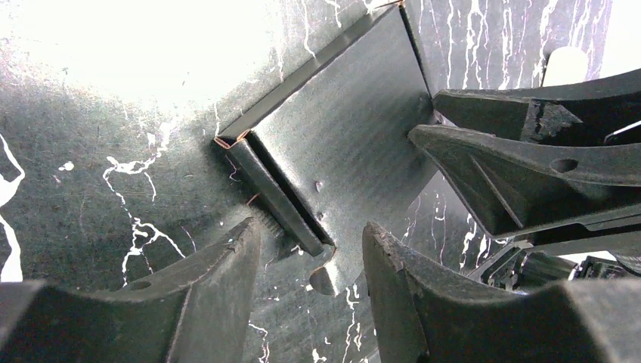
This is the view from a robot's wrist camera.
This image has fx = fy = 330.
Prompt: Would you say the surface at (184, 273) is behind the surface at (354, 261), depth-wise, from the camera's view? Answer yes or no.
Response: no

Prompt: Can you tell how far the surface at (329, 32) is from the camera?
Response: about 186 millimetres

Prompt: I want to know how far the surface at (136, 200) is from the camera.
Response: about 143 millimetres

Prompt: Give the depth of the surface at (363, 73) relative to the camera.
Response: about 176 millimetres

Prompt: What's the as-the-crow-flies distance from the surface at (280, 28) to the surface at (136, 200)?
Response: about 109 millimetres

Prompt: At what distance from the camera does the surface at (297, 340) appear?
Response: about 222 millimetres

